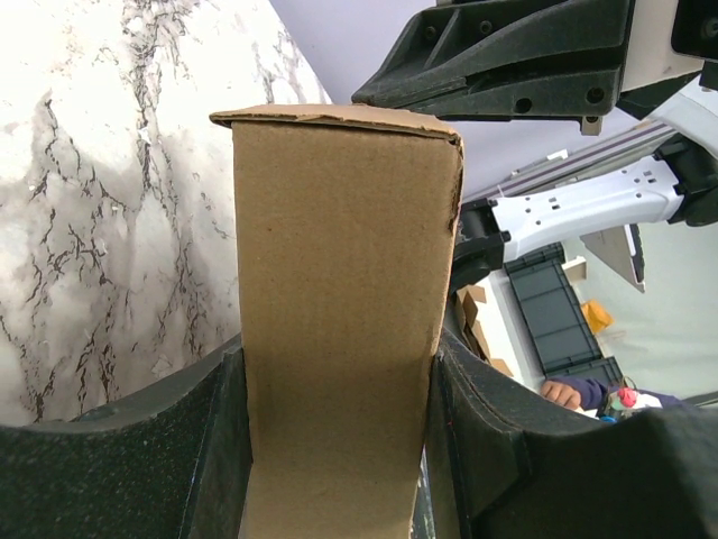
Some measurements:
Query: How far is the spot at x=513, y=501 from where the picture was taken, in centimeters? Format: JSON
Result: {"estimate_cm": 6.1}
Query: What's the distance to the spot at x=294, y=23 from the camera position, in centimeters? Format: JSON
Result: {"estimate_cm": 58.3}
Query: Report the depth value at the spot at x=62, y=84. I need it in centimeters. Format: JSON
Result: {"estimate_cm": 18.9}
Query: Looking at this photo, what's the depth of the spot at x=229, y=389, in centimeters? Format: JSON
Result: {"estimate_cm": 10.3}
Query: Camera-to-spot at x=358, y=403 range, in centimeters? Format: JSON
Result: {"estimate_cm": 11.6}
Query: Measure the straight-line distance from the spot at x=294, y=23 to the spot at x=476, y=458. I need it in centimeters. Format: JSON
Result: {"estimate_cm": 63.6}
